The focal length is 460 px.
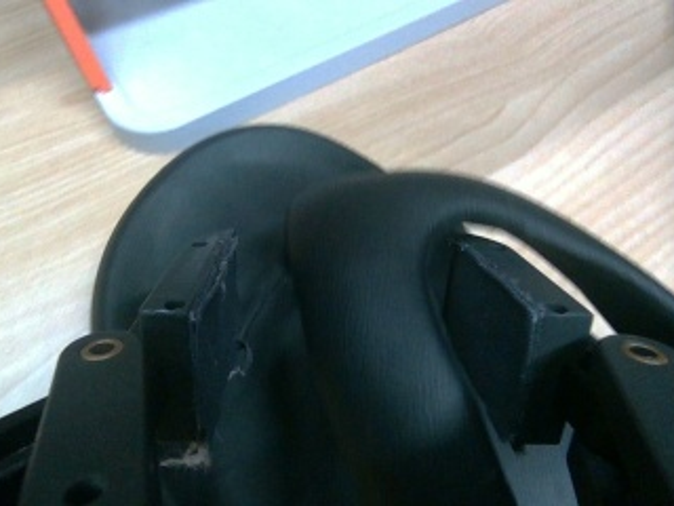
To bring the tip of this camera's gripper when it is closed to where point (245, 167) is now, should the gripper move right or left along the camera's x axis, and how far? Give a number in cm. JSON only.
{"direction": "left", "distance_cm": 3.4}

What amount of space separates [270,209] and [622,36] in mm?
178

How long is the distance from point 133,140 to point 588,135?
174 mm

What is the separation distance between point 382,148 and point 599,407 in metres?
0.127

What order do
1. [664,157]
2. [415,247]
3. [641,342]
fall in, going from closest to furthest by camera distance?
[641,342] < [415,247] < [664,157]

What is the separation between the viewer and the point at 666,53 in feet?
0.684

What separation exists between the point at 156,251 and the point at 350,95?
0.100m

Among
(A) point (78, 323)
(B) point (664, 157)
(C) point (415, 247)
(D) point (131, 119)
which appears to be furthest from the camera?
(B) point (664, 157)

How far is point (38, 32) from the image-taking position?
0.627 feet

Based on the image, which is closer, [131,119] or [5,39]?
[131,119]

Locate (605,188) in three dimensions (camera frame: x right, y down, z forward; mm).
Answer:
(97, -23, 174)

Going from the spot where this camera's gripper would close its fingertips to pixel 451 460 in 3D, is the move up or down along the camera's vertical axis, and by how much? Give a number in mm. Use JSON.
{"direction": "down", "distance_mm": 29}

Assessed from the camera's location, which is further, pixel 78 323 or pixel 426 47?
pixel 426 47

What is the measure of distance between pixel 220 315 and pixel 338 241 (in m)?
0.041

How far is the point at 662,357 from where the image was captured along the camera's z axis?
0.069 metres

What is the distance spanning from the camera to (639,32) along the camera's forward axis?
0.214 m

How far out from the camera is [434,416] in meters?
0.086

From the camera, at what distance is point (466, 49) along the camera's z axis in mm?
202

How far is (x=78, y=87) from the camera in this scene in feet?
0.588

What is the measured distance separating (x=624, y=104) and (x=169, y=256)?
0.187 m

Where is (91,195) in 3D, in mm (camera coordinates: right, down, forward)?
(-88, -21, 157)

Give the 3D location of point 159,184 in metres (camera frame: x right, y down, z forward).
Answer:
(-0.062, -0.024, 0.155)

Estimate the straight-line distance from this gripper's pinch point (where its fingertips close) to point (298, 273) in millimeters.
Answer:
14

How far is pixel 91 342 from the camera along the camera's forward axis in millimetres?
66

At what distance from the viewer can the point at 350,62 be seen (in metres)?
0.188

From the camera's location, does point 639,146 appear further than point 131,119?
Yes

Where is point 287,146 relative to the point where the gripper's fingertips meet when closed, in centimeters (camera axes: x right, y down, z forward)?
(-1.9, -4.7, 5.3)
